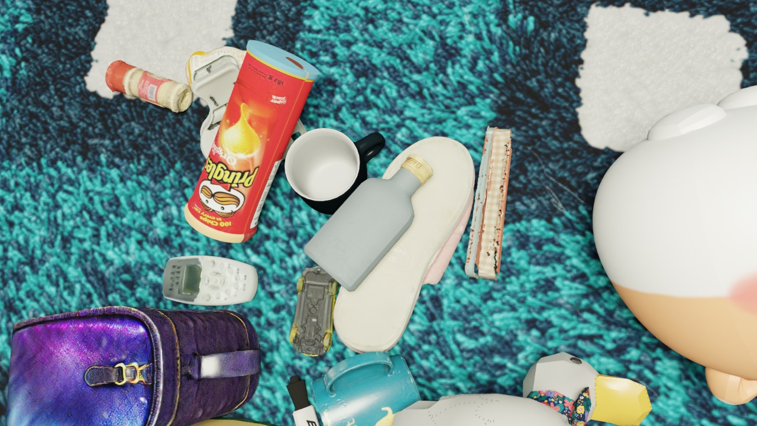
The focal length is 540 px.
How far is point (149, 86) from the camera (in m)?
0.69
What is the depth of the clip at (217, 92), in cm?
66.9
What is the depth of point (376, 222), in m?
0.57
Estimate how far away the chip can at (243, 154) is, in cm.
61.5
